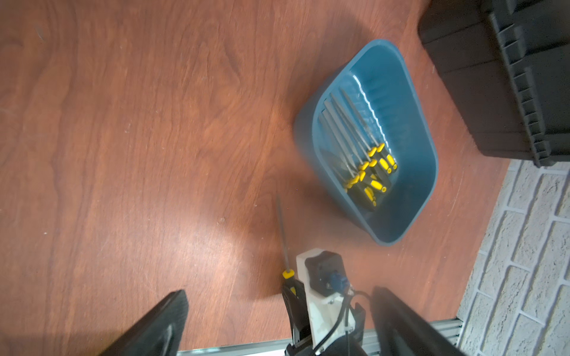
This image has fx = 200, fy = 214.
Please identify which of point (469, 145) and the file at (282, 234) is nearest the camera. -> Between point (469, 145) and the file at (282, 234), the one closer to the camera is the file at (282, 234).
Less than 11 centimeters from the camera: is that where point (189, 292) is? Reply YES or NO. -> NO
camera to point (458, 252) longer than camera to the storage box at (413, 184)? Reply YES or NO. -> YES
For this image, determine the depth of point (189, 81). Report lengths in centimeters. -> Measured from the camera, point (189, 81) is 21.2 centimeters away.
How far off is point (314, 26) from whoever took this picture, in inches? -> Along the camera's viewing axis, point (314, 26) is 10.3 inches out.
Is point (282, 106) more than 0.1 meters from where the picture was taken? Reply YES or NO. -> YES
